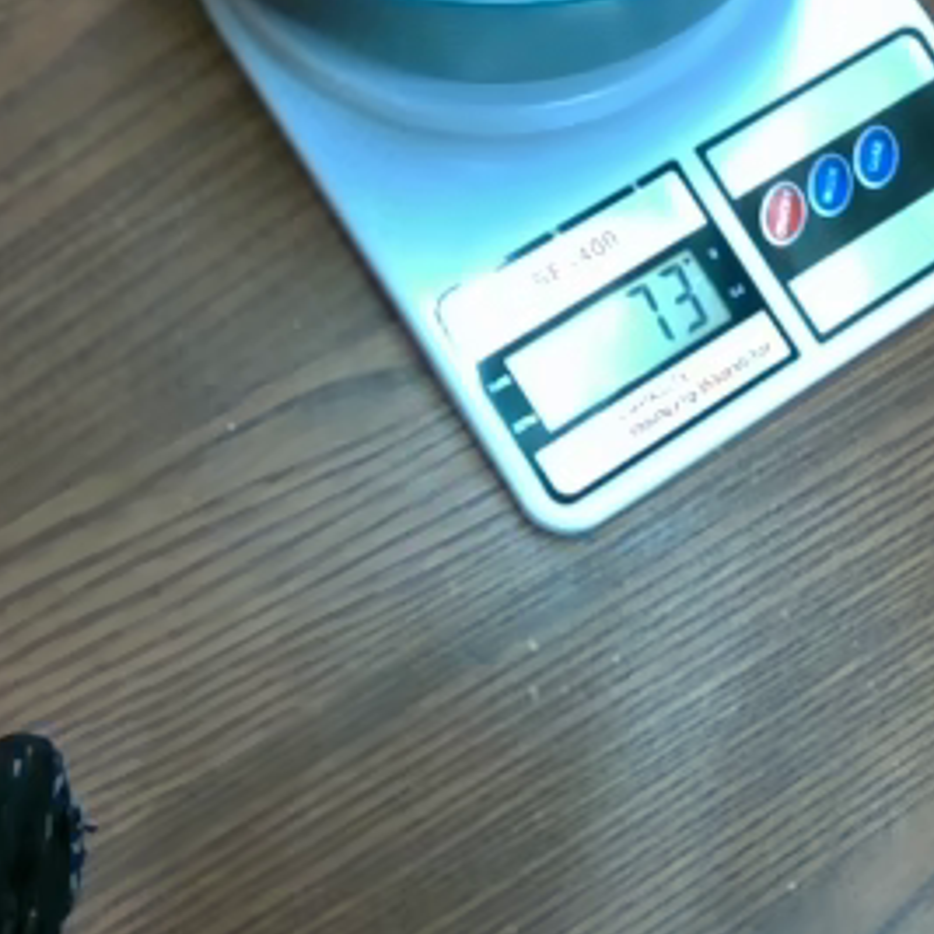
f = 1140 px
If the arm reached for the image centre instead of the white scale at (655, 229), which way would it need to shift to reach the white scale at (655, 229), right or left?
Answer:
right
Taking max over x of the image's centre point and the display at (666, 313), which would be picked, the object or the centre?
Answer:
the object
